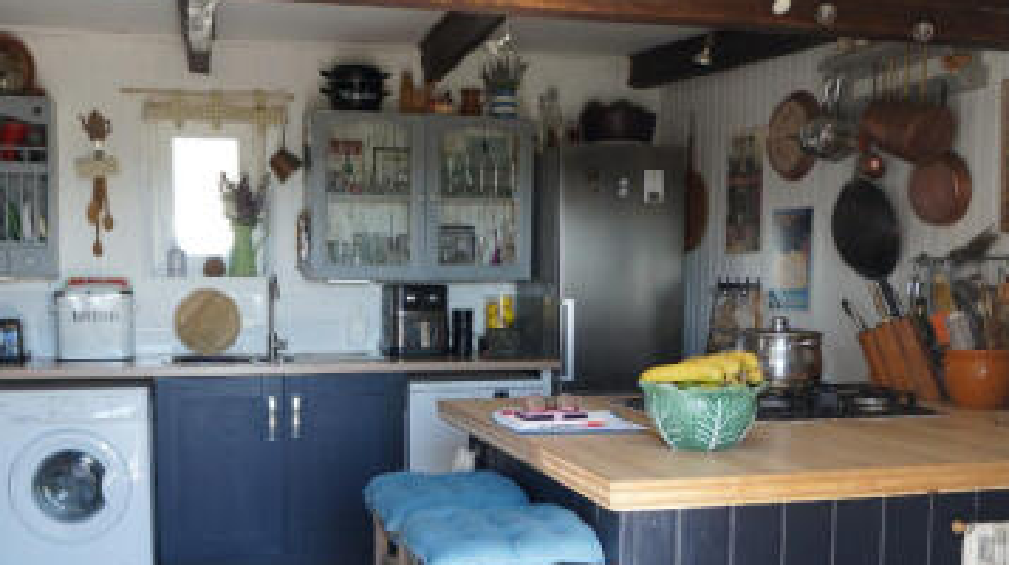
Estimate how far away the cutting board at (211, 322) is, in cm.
460.2
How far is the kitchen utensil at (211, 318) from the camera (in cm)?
460.2
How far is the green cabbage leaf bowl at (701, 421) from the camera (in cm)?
216.1
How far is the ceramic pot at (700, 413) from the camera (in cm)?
216.1
